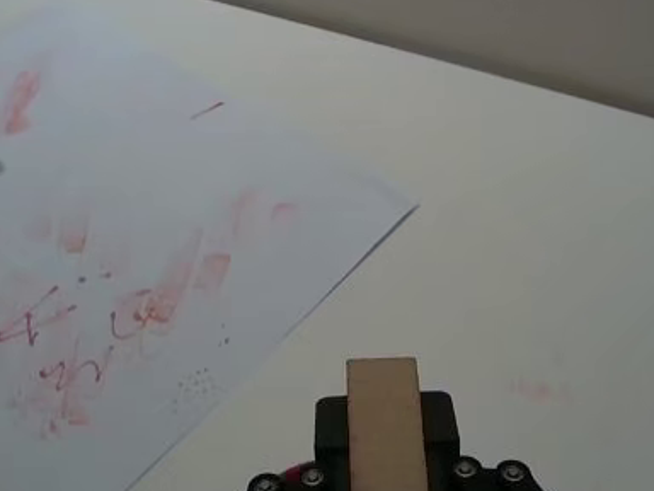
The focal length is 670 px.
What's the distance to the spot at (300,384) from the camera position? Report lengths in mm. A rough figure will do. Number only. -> 270
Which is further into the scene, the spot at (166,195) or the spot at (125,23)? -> spot at (125,23)
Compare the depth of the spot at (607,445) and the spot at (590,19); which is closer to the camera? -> spot at (607,445)
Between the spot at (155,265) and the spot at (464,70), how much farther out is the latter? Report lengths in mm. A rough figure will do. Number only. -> 73
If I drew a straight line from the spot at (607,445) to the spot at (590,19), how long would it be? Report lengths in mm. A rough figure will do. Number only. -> 221
